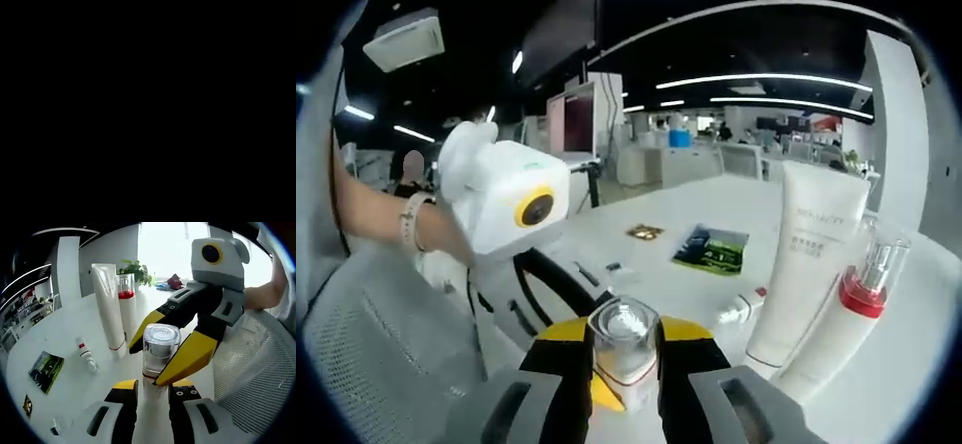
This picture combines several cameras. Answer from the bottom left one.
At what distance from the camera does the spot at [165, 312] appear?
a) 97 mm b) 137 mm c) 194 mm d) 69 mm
a
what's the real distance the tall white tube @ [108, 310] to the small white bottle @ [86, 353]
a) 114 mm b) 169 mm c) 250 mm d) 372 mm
a
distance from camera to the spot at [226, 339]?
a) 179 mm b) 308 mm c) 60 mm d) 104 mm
c
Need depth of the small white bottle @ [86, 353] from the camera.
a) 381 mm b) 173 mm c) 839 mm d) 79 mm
b
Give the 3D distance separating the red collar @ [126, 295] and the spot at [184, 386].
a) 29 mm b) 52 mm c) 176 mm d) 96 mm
c
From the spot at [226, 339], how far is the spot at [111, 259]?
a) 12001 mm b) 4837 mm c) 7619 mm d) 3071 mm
d
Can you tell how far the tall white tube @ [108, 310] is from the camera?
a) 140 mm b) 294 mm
a
